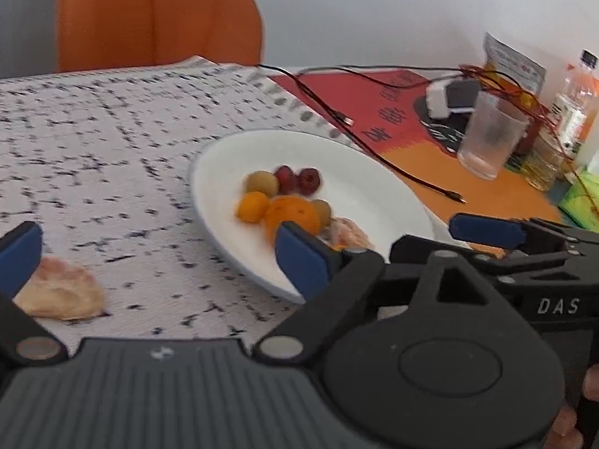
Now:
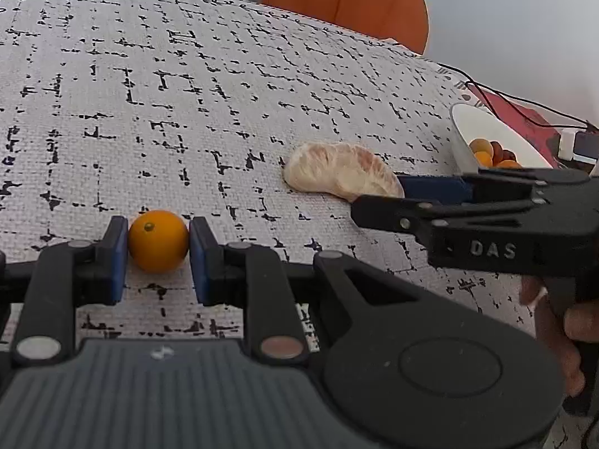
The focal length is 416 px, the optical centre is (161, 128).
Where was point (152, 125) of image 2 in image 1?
out of view
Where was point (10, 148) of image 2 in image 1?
out of view
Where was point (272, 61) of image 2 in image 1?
out of view
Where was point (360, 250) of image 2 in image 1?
hidden
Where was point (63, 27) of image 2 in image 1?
out of view
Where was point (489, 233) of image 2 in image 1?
on the gripper
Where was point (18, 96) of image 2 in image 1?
out of view
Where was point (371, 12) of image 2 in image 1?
[194, 25]
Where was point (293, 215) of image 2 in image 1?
out of view
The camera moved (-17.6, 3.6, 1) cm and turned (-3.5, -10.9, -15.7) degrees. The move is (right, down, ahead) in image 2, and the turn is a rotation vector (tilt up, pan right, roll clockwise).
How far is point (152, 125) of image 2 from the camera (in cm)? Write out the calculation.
Match in image 1: out of view, so can't triangulate
Depth ≈ 23.5 cm
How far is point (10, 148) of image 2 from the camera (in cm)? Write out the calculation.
Match in image 1: out of view, so can't triangulate
Depth ≈ 19.3 cm
